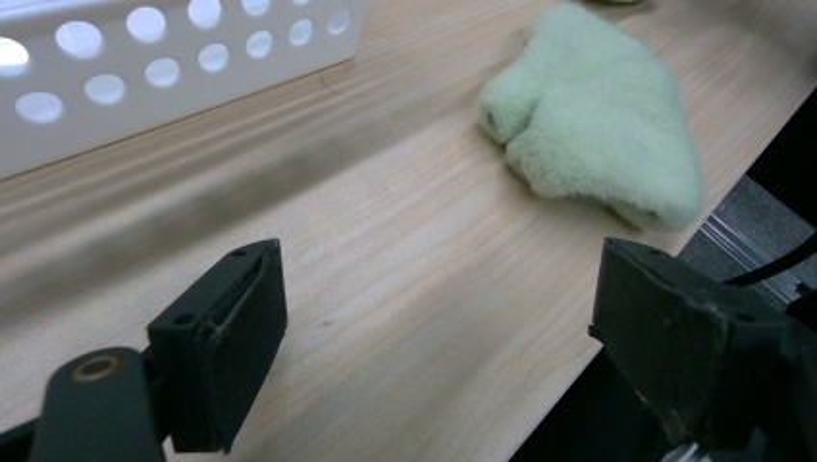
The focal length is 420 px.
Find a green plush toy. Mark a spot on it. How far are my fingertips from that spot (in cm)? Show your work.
Where the fingertips would meet: at (444, 258), depth ~ 11.4 cm
Green plush toy: at (582, 112), depth ~ 14.6 cm
Forward = object depth - fingertip depth = 14.6 - 11.4 = 3.2 cm
Right of the fingertips ~ 5.1 cm
Down from the fingertips ~ -4.9 cm
Straight-line distance = sqrt(forward**2 + right**2 + down**2) = sqrt(3.2**2 + 5.1**2 + (-4.9)**2) = 7.8 cm
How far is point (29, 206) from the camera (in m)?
0.11
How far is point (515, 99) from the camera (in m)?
0.15
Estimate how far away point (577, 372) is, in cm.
12.7
